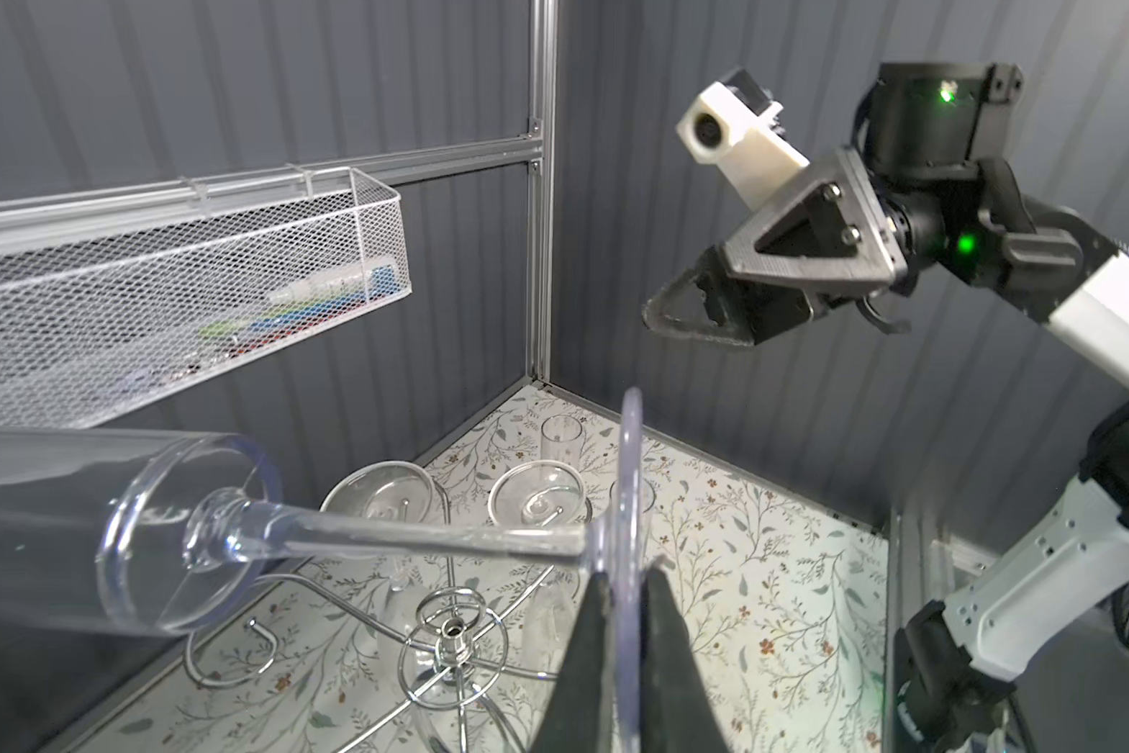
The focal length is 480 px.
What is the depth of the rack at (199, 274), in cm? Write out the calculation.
Real size: about 17.3 cm
Edges: (148, 185), (178, 390)
Apparent size = sqrt((178 - 148)^2 + (390 - 185)^2) = 207 px
Depth = focal length * real size / apparent size = 480 * 17.3 / 207 = 40.1 cm
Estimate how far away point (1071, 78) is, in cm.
53.5
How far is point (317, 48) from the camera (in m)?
0.518
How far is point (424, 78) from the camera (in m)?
0.644
